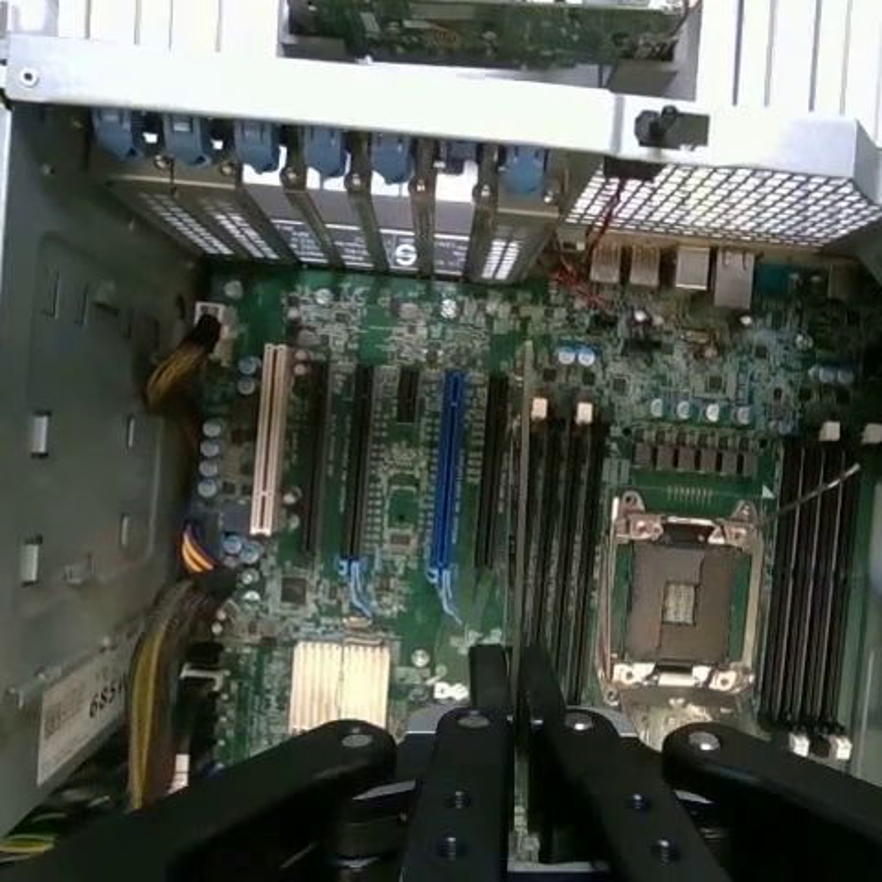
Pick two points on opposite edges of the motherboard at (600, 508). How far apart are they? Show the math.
True size ≈ 32.2 cm
Edge pixels: (190, 515), (866, 505)
Size in pixels = √((866 − 190)² + (515 − 505)²) = 676 px
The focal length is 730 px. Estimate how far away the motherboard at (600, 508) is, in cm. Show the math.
Depth = focal length × true size / size in pixels = 730 × 32.2 / 676 = 34.8 cm
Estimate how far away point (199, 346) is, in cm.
27.1
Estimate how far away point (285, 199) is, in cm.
23.9
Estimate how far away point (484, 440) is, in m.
0.34
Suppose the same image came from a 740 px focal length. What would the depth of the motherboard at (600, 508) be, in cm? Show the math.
Depth = focal length × true size / size in pixels = 740 × 32.2 / 676 = 35.2 cm
